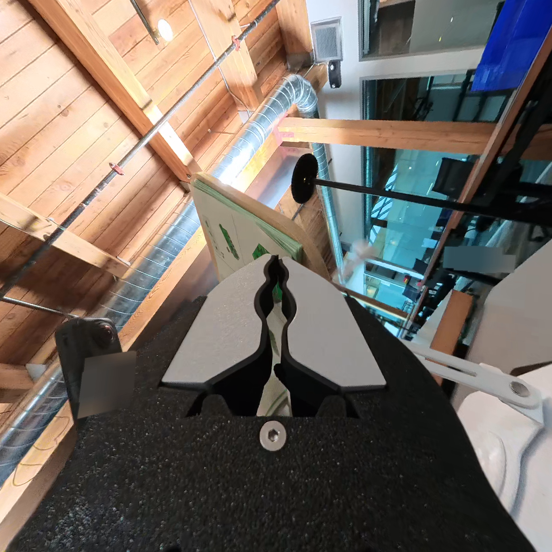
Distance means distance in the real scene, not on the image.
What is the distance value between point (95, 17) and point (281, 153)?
2.018 m

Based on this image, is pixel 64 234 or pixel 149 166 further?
pixel 149 166

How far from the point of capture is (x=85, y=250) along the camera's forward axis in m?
1.919

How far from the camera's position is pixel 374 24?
2778mm

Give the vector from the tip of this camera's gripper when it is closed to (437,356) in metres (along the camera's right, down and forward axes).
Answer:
(0.124, 0.072, 0.035)

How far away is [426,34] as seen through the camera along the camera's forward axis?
8.260 ft

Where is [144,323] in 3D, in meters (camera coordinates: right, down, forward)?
(-1.342, 0.479, 2.358)

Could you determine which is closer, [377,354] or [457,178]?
[377,354]

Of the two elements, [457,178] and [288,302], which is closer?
[288,302]

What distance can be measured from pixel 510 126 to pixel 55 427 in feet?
12.032

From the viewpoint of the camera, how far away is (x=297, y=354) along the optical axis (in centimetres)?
7.1

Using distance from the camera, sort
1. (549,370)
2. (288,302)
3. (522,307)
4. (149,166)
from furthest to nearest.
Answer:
(149,166), (522,307), (549,370), (288,302)

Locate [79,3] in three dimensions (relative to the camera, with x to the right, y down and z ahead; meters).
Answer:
(-1.210, -1.676, 1.426)

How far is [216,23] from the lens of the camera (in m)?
2.219

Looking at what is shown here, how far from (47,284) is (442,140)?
3737 mm

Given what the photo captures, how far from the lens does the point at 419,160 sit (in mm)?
3904

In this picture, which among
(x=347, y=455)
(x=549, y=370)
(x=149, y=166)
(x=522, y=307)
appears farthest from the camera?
(x=149, y=166)

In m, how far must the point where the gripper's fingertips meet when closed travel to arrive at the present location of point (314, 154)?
3.770

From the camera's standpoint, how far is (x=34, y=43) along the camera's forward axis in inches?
61.98

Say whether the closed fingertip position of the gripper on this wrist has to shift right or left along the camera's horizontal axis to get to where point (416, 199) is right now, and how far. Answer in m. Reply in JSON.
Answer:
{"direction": "right", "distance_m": 0.943}

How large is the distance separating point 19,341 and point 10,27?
235.8 centimetres

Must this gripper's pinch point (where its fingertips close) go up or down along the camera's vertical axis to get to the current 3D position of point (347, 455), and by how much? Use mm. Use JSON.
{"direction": "down", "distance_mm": 46}

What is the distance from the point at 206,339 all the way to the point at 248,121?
2.792 metres

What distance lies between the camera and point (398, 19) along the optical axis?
2609 millimetres

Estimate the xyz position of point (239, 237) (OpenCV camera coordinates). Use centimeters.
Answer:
(-3.5, -3.6, 21.7)

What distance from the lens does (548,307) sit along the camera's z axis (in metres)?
0.210

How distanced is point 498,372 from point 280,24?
14.439 feet
